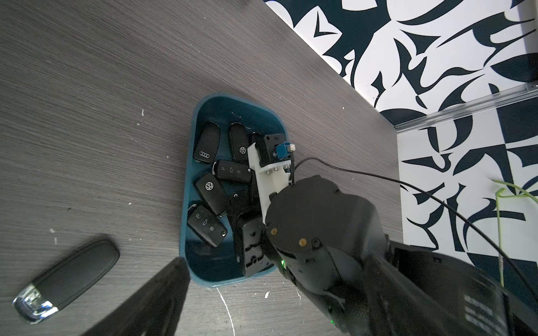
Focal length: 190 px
Input: What direction, left or right, puts the gripper in line with the car key at (204, 153)?
Output: Left.
Input: How far does the arm still need to advance before the fingertips are even with the car key at (204, 153)?
Output: 20.2 centimeters.
